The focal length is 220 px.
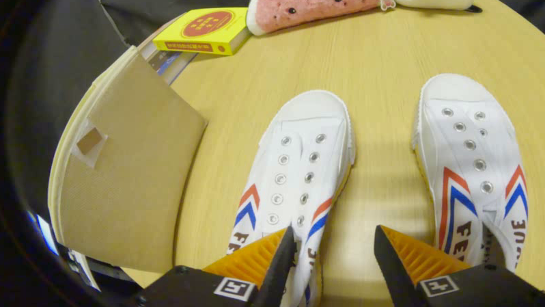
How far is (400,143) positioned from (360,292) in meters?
0.151

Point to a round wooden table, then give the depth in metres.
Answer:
[386, 59], 0.234 metres

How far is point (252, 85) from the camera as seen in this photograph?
32.3cm

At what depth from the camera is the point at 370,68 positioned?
239 millimetres

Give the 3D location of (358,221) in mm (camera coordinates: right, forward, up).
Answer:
(62, 153, -61)

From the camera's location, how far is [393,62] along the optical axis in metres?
0.227

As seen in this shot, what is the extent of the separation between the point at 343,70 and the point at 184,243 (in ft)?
1.041

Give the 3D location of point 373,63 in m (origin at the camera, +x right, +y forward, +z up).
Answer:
(0.126, 0.241, 0.135)

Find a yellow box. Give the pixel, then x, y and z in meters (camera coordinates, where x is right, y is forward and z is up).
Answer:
[205,31], at (-0.181, 0.422, 0.308)

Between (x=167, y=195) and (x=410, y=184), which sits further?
(x=167, y=195)

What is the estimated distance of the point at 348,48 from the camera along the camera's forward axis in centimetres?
27.7

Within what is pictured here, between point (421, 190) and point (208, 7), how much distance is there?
0.876 m

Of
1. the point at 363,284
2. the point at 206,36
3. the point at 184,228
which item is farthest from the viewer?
the point at 206,36

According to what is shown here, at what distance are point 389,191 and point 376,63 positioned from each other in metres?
0.195

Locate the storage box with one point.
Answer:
[127,182]

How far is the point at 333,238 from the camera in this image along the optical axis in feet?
0.508

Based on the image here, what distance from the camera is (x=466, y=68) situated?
17.0 centimetres

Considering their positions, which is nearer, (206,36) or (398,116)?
(398,116)

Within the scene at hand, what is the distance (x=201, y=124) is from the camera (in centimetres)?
31.1

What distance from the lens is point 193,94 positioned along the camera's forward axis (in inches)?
15.54
